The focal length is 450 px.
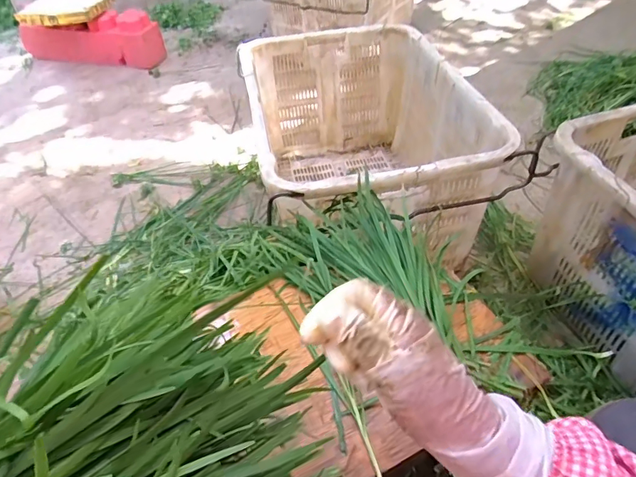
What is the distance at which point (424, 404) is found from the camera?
0.25 meters

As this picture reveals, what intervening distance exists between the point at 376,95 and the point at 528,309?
707 mm

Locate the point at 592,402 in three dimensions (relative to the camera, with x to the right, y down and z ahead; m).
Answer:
(0.470, 0.281, 0.765)

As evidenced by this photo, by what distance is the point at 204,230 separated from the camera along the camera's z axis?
1.11 metres

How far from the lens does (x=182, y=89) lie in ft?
5.31

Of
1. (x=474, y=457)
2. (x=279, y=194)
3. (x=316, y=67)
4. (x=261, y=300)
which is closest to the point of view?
(x=474, y=457)

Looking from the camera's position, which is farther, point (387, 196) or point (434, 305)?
point (387, 196)

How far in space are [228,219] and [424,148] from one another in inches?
21.14

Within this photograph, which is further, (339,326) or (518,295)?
(518,295)

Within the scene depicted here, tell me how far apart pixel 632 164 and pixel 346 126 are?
0.71 meters

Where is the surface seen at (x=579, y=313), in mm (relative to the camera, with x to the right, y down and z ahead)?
(481, 138, 821)

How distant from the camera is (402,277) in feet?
1.94

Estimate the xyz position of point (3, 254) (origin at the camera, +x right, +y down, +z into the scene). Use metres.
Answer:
(-0.769, 0.039, 1.092)

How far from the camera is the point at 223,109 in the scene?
150.7cm

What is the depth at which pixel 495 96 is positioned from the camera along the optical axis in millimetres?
1531

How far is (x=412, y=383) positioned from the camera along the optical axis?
0.25 m

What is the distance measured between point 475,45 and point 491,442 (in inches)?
69.04

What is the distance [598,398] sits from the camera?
763 mm

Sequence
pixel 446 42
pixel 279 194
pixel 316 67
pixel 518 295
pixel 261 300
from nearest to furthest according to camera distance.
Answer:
pixel 261 300, pixel 279 194, pixel 518 295, pixel 316 67, pixel 446 42

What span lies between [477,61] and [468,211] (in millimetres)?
994

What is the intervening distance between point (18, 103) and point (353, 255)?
5.059 ft

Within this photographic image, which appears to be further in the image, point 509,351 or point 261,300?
point 261,300

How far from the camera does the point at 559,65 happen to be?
156.3 cm
